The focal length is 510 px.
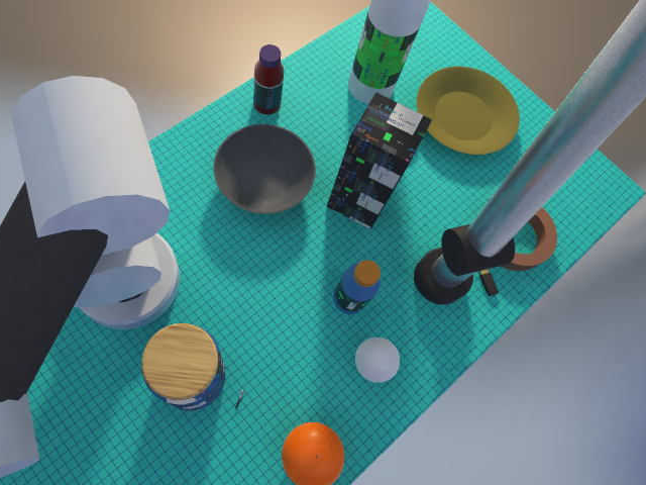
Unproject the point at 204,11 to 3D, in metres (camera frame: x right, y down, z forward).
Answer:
(-0.448, -0.872, 1.915)

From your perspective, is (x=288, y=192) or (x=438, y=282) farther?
(x=288, y=192)

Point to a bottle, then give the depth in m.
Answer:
[268, 80], 0.735 m

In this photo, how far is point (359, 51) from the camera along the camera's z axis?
2.530ft

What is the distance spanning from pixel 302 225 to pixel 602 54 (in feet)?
1.481

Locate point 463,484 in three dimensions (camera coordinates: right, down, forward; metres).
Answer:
(0.385, 0.663, 1.433)

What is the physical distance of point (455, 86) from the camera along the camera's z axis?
87.2cm

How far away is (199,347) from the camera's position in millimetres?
529

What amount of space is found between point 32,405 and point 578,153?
651 mm

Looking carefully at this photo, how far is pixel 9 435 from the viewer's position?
1.266 feet

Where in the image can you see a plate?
[468, 110]

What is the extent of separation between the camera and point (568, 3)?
2.183 meters

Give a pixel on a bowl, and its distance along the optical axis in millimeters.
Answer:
(264, 169), 769 millimeters

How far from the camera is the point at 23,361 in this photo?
1.296 ft

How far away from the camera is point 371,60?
75.8cm

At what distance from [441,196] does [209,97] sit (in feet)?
4.000

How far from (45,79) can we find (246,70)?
2.276ft

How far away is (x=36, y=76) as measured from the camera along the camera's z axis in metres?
1.714

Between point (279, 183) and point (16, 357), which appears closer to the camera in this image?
point (16, 357)

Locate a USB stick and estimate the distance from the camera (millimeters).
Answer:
(489, 282), 748 millimeters

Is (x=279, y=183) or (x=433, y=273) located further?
(x=279, y=183)
